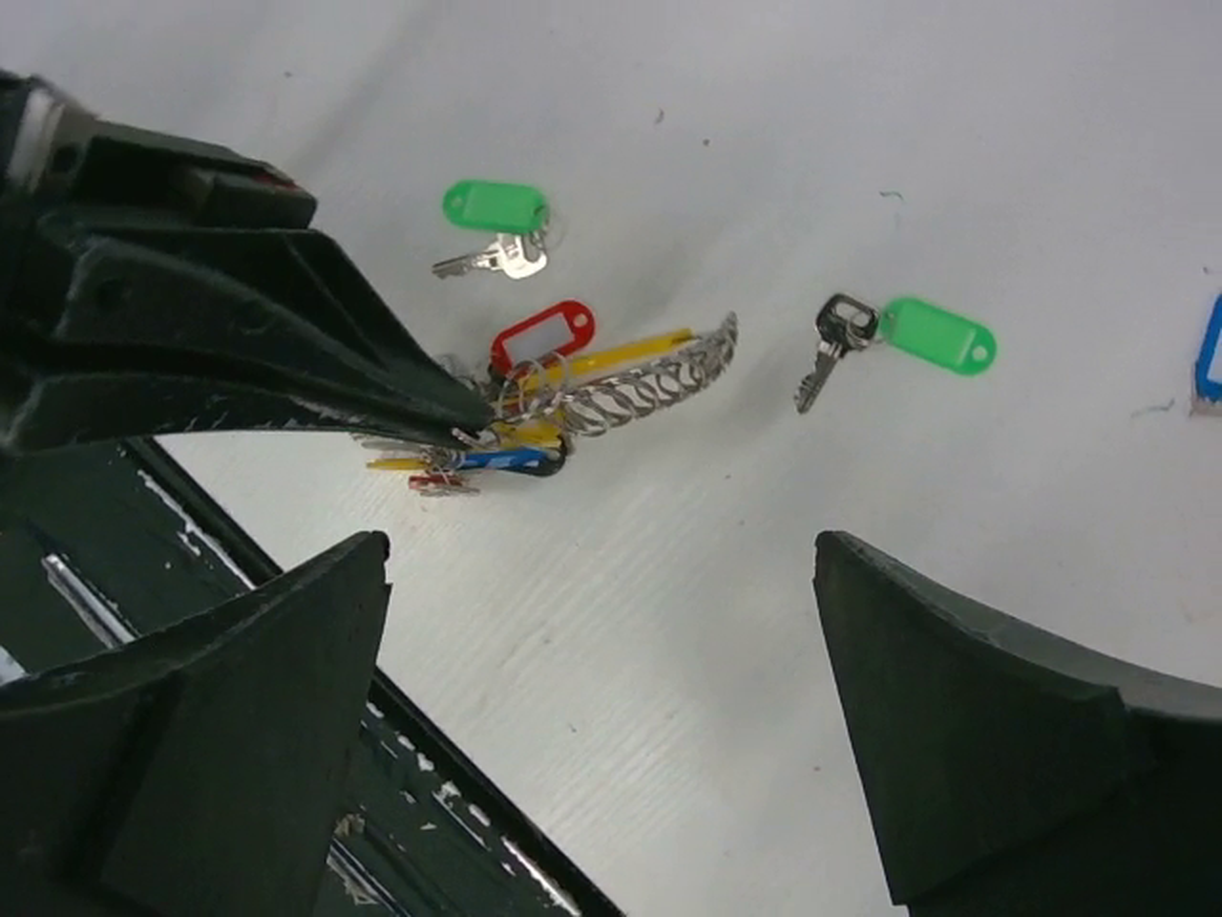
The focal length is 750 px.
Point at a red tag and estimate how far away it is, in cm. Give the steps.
Location: (562, 329)
Edge pixels: (492, 362), (592, 315)
Size in the image = sqrt((592 - 492)**2 + (362 - 315)**2) = 110 px
Actual size ~ 4.9 cm
Distance from the camera = focal length * actual size / size in the image = 750 * 4.9 / 110 = 33.4 cm
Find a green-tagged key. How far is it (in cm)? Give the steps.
Location: (478, 205)
Edge pixels: (443, 201), (547, 212)
Size in the image = sqrt((547 - 443)**2 + (212 - 201)**2) = 105 px
Actual size ~ 4.9 cm
Distance from the camera = focal length * actual size / size in the image = 750 * 4.9 / 105 = 35.0 cm
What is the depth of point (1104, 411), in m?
0.299
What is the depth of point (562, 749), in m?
0.328
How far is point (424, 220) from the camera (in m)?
0.340
